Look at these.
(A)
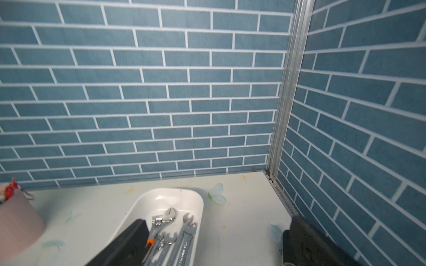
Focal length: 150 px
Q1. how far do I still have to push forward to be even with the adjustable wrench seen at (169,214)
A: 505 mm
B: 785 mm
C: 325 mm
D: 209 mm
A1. D

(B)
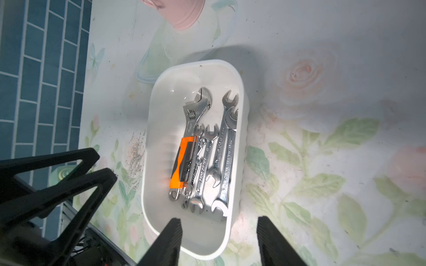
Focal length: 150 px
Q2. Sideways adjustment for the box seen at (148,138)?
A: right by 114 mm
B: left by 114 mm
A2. B

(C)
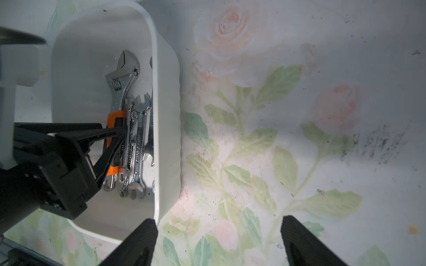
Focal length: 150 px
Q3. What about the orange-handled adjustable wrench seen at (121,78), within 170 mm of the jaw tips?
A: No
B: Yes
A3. A

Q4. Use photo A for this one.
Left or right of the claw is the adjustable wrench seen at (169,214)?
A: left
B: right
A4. A

